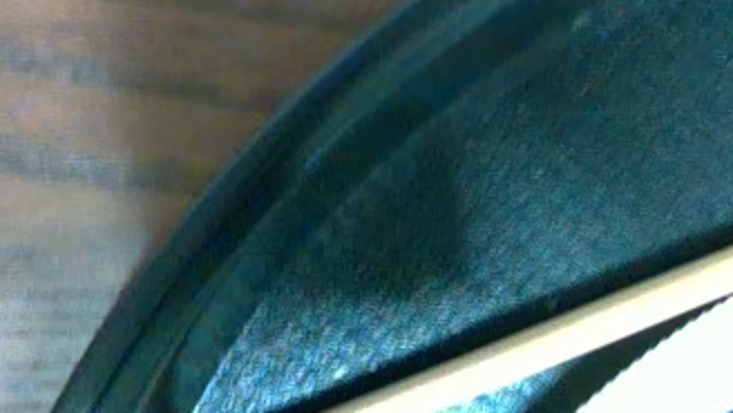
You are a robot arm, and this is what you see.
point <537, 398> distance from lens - 121 mm
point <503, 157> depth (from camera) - 116 mm
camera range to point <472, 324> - 120 mm
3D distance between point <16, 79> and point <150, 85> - 18 mm
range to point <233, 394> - 120 mm
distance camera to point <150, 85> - 118 mm
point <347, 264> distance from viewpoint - 117 mm
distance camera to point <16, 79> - 117 mm
